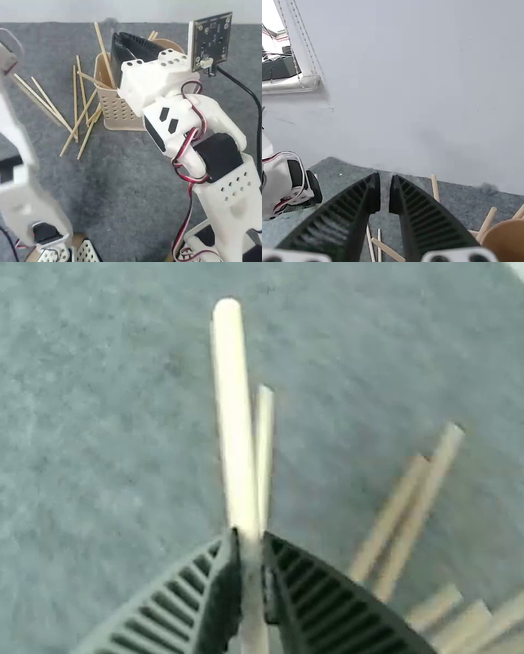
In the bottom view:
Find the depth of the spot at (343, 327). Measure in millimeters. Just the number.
339

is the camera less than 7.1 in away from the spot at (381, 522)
no

